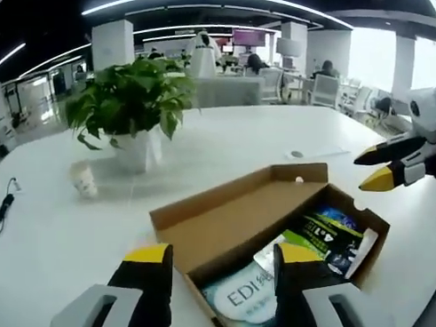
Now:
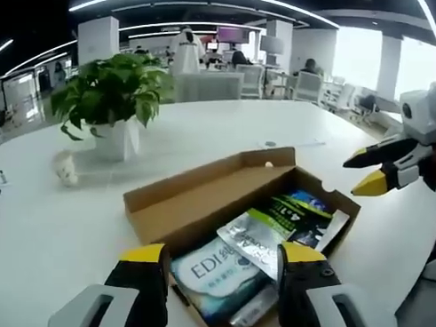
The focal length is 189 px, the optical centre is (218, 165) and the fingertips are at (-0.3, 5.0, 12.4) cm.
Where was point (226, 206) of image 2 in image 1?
[260, 227]
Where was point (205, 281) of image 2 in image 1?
[242, 308]
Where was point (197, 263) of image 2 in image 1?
[234, 290]
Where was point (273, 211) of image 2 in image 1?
[307, 231]
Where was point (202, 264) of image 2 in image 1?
[239, 291]
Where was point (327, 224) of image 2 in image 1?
[358, 244]
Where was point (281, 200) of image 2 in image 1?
[313, 219]
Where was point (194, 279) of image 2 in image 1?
[231, 307]
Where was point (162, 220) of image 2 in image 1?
[192, 240]
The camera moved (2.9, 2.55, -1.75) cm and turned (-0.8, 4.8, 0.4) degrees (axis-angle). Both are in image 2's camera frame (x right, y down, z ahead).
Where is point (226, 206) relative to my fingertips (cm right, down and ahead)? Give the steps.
In image 1: (260, 227)
Lens distortion: too large to triangulate
Estimated depth ≈ 25.7 cm
Right of the camera ≈ 1.2 cm
Down from the camera ≈ 5.7 cm
From the fingertips = (right, down, depth) - fingertips = (1.2, 5.7, 25.7) - (-0.3, 5.0, 12.4) = (1.5, 0.7, 13.3) cm
If I closed now, would that point be between the fingertips? no
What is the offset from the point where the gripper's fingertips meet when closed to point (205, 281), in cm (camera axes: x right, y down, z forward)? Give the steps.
In image 1: (242, 308)
Lens distortion: too large to triangulate
Estimated depth ≈ 18.6 cm
Right of the camera ≈ -1.5 cm
Down from the camera ≈ 13.2 cm
From the fingertips = (right, down, depth) - fingertips = (-1.5, 13.2, 18.6) - (-0.3, 5.0, 12.4) = (-1.2, 8.2, 6.2) cm
If I closed now, would that point be between the fingertips? no
